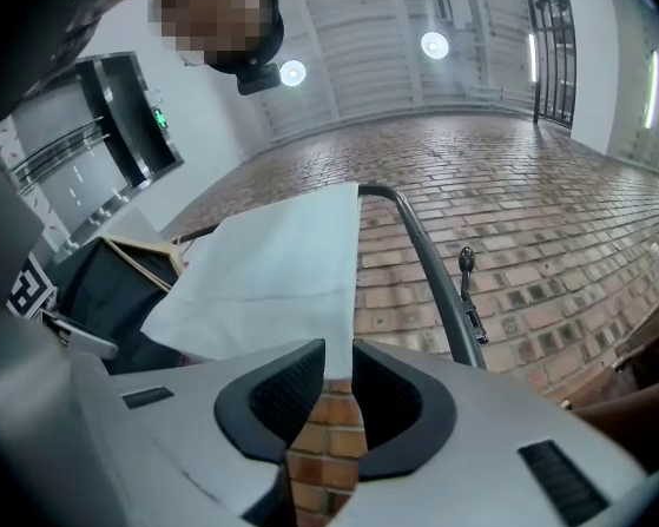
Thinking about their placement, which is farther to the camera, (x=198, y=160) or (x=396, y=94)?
(x=396, y=94)

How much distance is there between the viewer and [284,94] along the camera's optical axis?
3.02m

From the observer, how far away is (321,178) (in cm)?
107.5

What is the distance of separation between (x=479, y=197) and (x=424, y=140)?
1011mm

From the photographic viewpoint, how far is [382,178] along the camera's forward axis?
84.5cm

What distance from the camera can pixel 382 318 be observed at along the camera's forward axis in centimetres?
38.1

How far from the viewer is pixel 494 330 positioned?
0.900ft

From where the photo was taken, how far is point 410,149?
42.79 inches

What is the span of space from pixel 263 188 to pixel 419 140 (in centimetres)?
137.2

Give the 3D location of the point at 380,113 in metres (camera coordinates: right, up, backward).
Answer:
(1.080, 3.270, -3.036)

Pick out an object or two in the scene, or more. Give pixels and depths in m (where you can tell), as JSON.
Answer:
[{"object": "cloth", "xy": [279, 267]}, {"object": "black rail", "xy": [416, 244], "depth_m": 0.214}]

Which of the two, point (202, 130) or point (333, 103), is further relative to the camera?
point (333, 103)

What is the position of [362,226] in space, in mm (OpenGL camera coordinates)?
(118, 131, -618)

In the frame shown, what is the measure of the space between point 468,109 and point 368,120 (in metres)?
2.49

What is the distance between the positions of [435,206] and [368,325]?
0.51 metres

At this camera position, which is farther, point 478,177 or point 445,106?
point 445,106

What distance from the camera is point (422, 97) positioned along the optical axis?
269.9cm

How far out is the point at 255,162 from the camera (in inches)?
100.83
